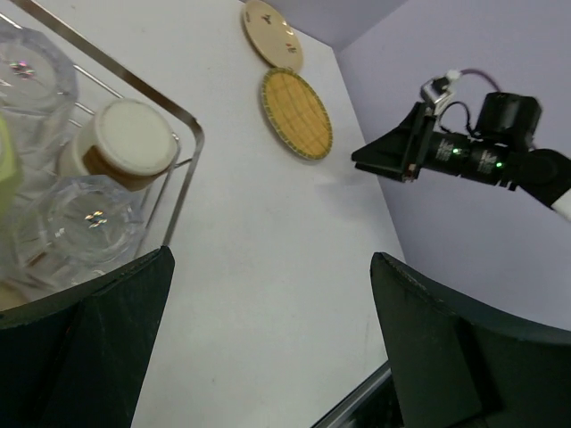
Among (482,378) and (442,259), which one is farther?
(442,259)

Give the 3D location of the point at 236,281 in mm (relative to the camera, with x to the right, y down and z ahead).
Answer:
(-59, 81, 437)

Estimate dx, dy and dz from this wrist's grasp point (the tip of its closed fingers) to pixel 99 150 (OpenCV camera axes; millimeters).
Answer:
(-128, -66, 102)

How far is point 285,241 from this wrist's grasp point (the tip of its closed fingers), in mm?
374

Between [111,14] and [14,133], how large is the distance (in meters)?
0.28

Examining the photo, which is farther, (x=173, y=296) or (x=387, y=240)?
(x=387, y=240)

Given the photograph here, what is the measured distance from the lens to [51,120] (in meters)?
0.24

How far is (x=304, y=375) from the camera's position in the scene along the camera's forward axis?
1.532 feet

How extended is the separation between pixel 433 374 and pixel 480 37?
0.81m

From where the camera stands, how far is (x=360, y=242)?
67.3cm

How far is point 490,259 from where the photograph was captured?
718mm

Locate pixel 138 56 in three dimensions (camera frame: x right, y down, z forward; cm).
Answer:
(-18.3, -20.1, 43.6)

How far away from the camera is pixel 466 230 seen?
2.441ft

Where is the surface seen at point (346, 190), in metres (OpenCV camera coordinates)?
(0.125, -0.052, 0.699)

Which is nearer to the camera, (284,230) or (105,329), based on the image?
(105,329)

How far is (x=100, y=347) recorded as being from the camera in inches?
3.63

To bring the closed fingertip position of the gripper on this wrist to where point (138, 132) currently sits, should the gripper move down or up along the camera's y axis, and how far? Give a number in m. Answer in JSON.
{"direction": "up", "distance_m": 0.084}

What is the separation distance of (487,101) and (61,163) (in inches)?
20.16

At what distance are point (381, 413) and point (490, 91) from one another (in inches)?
24.98

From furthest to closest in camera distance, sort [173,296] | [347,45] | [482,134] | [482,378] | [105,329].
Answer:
[347,45] → [482,134] → [173,296] → [105,329] → [482,378]

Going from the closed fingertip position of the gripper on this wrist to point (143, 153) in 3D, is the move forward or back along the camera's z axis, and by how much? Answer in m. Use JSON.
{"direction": "forward", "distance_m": 0.121}

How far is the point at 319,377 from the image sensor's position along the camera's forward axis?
48.6 centimetres

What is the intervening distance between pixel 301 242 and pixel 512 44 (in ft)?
1.85

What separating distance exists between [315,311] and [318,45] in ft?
2.01

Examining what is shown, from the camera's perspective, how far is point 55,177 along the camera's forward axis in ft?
1.01

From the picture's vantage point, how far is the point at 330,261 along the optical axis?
0.59 meters

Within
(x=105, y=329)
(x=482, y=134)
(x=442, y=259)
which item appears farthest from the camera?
(x=442, y=259)
